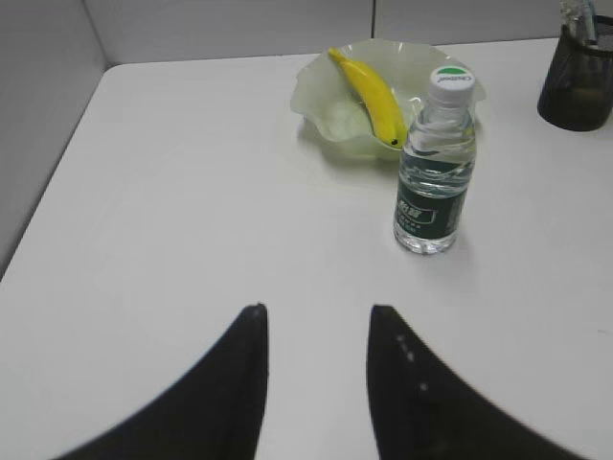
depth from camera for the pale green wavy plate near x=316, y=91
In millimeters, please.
Close to 586 mm.

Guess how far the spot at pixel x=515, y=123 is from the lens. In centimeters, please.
The depth is 57.1 cm.

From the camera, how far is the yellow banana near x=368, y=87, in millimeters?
I'd say 563 mm.

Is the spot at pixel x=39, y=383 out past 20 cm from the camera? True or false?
true

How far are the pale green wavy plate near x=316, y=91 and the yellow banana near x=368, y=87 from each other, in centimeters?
Looks like 6.5 cm.

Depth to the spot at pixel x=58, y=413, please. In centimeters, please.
It's about 35.3 cm away.

